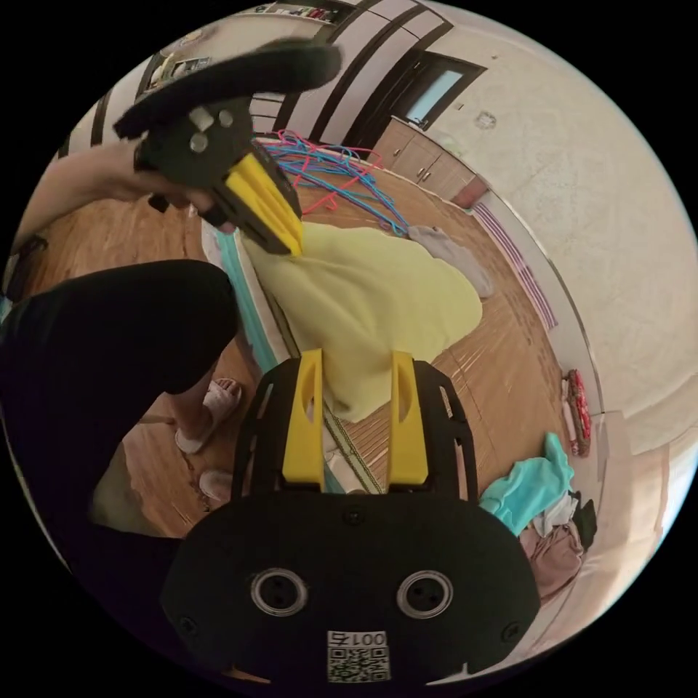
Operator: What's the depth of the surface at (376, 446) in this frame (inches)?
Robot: 9.5 inches
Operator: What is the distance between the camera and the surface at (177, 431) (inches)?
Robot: 20.9 inches
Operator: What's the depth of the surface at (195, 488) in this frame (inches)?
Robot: 19.9 inches
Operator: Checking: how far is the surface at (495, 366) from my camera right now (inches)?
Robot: 20.1 inches
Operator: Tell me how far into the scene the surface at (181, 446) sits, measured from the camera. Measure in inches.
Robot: 20.4 inches
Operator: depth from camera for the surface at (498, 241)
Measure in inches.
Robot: 56.8 inches
